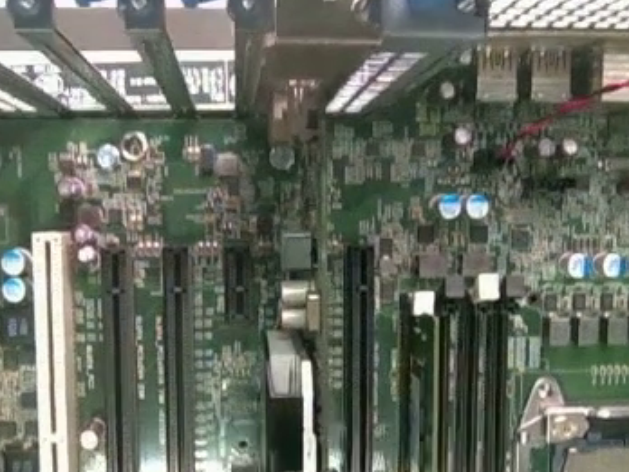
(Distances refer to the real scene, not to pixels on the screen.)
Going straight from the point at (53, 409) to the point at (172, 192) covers 82 mm.
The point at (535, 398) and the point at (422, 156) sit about 95 mm from each other.
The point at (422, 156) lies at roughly 248 mm from the camera.
